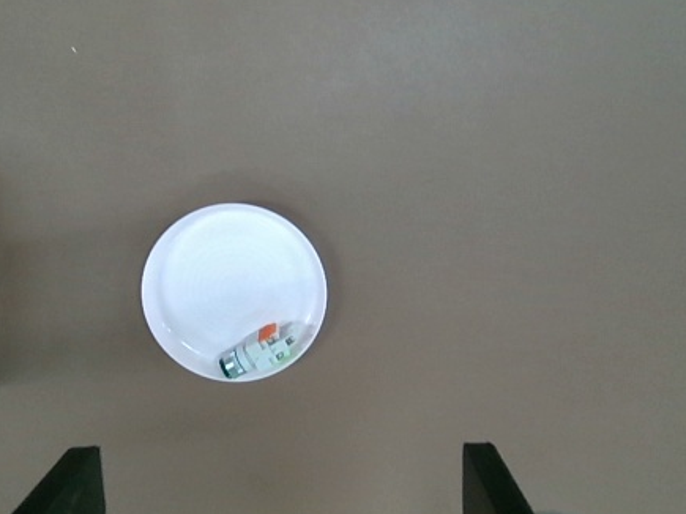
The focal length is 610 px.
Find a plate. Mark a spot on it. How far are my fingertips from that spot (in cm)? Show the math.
Where the fingertips would meet: pixel (283, 456), depth ≈ 16.4 cm
Plate: pixel (234, 278), depth ≈ 62.1 cm
Ahead = object depth − fingertip depth = 62.1 − 16.4 = 45.7 cm
Right of the fingertips ≈ -8.0 cm
Down from the fingertips ≈ -1.5 cm
Straight-line distance = √(ahead² + right² + down²) = √(45.7² + (-8.0)² + (-1.5)²) = 46.4 cm
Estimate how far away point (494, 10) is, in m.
0.58
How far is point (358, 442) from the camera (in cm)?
66.2
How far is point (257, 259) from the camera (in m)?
0.62
